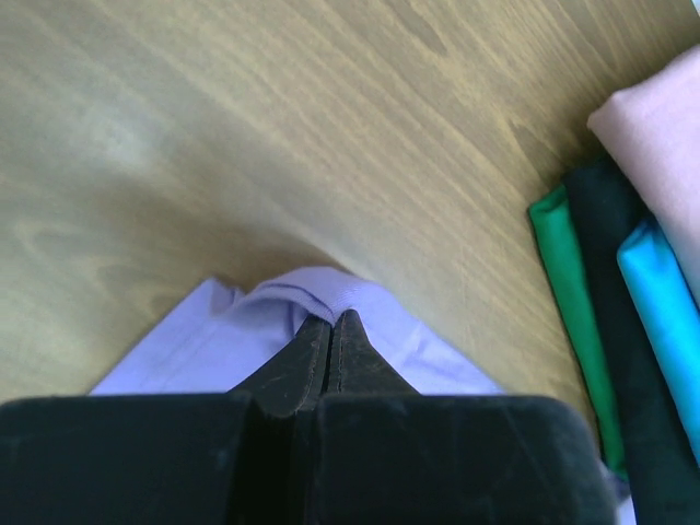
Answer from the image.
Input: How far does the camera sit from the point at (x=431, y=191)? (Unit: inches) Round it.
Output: It's roughly 8 inches from the lens.
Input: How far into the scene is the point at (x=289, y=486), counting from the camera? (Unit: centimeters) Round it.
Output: Somewhere near 6 centimeters.
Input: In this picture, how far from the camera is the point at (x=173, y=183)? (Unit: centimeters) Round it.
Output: Roughly 16 centimeters.
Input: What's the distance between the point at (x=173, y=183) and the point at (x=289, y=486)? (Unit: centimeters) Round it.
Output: Around 14 centimeters.
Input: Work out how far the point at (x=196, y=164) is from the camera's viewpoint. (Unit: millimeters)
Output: Depth: 166 millimeters.
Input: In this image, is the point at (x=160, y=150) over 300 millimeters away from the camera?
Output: no
